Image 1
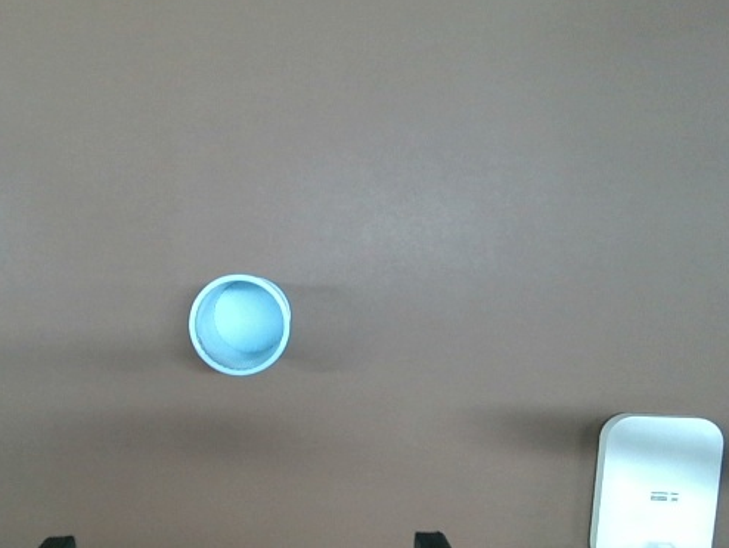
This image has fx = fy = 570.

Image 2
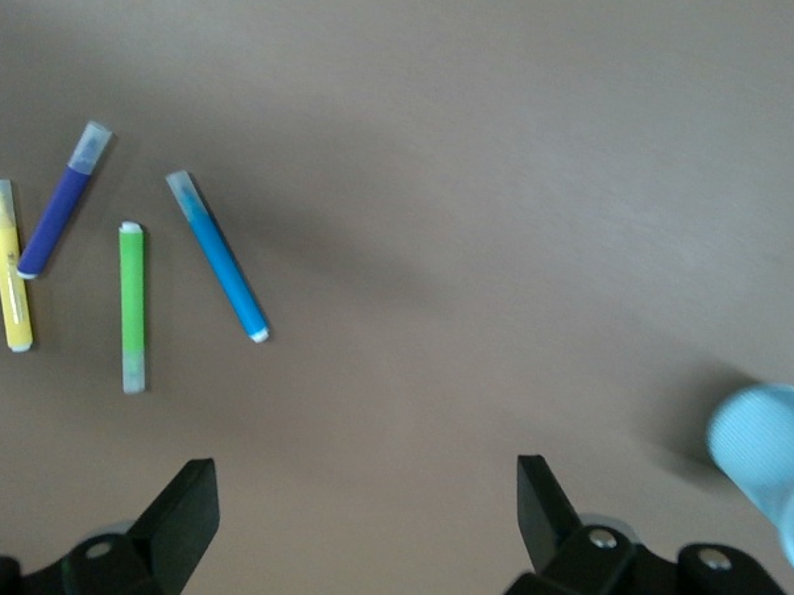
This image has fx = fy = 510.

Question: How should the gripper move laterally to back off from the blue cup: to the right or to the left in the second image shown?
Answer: Left.

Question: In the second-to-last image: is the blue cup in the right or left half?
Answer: Left.

